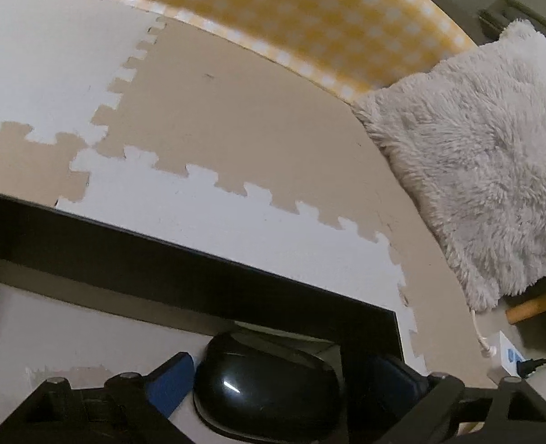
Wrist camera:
Operator: does the camera sit more than 100 millimetres from the glossy black oval case near (267, 395)
Robot: Yep
Operator: How far is the white power strip near (510, 356) located from the glossy black oval case near (267, 395), in mm? Just the number.
Robot: 374
Operator: how far away is the white power strip near (510, 356) from the camera in this shot
Use mm. Just the number.
Robot: 326
Operator: What is the depth value of the black open box near (195, 266), in mm? Just the number.
Robot: 123
Operator: Depth to the fluffy grey cushion near (501, 159), please. Use mm. Just the number.
Robot: 340
Operator: Does the camera see the spot at (117, 230) at a greater distance than the spot at (523, 264)?
Robot: Nope
